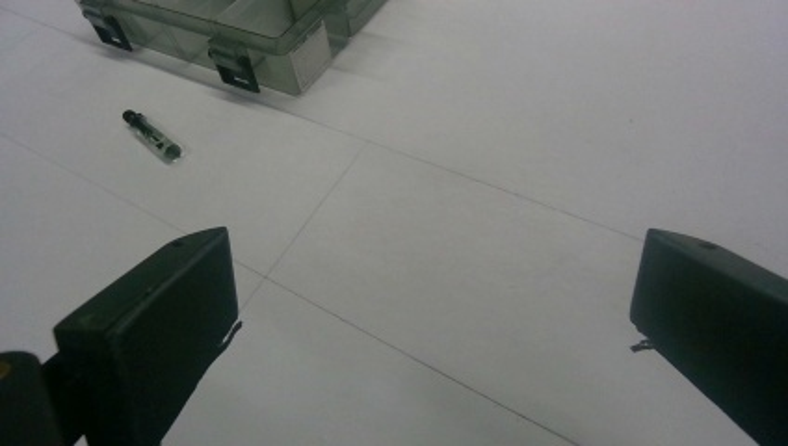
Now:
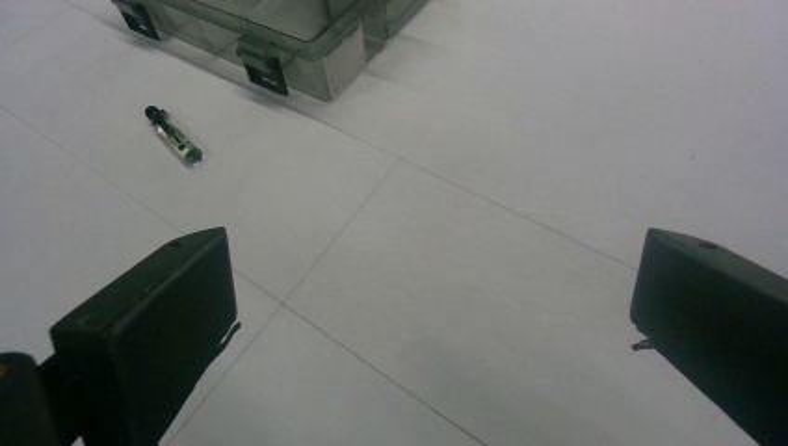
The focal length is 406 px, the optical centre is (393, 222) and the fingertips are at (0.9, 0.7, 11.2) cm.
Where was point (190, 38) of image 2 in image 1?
[163, 47]
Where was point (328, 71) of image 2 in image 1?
[295, 67]
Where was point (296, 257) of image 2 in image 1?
[276, 235]
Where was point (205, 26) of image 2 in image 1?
[176, 34]
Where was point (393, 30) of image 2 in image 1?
[354, 28]
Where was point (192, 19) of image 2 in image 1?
[163, 27]
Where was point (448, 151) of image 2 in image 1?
[413, 132]
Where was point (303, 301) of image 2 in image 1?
[285, 274]
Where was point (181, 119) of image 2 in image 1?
[159, 120]
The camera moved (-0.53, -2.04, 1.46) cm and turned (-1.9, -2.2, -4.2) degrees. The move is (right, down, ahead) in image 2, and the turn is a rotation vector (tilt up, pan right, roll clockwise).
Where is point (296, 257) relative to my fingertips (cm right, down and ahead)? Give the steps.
Same point in image 1: (276, 235)
Lens distortion: small
With the camera's turn undone = (276, 235) rotated by (1.9, 2.2, 4.2) degrees = (293, 214)
Disparity in y = 214 - 257 = -43 px
Pixels from centre = 214 - 222 = -8 px
Depth = (focal length * move down - pixels from centre * move ahead) / disparity = (406 * (-2.04) - (-8) * 1.46) / (-43) = (-828.24 - (-11.68)) / (-43) = -816.56 / (-43) = 19.0 cm
Right of the camera = (x - centre x) * depth / focal length = (296 - 393) * 19.0 / 406 = -4.5 cm
Down from the camera = (y - centre y) * depth / focal length = (257 - 222) * 19.0 / 406 = 1.6 cm
Offset = (right, down, depth) - fingertips = (-4.5, 1.6, 19.0) - (0.9, 0.7, 11.2) = (-5.4, 0.9, 7.8) cm
Between the fingers? no
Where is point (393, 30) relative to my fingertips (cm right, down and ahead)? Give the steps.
Same point in image 1: (354, 28)
Lens distortion: small
With the camera's turn undone = (354, 28) rotated by (1.9, 2.2, 4.2) degrees = (384, 10)
Disparity in y = 10 - 30 = -20 px
Pixels from centre = 10 - 222 = -212 px
Depth = (focal length * move down - pixels from centre * move ahead) / disparity = (406 * (-2.04) - (-212) * 1.46) / (-20) = (-828.24 - (-309.52)) / (-20) = -518.72 / (-20) = 25.9 cm
Right of the camera = (x - centre x) * depth / focal length = (393 - 393) * 25.9 / 406 = 0.0 cm
Down from the camera = (y - centre y) * depth / focal length = (30 - 222) * 25.9 / 406 = -12.2 cm
Offset = (right, down, depth) - fingertips = (0.0, -12.2, 25.9) - (0.9, 0.7, 11.2) = (-0.9, -12.9, 14.7) cm
Between the fingers? no
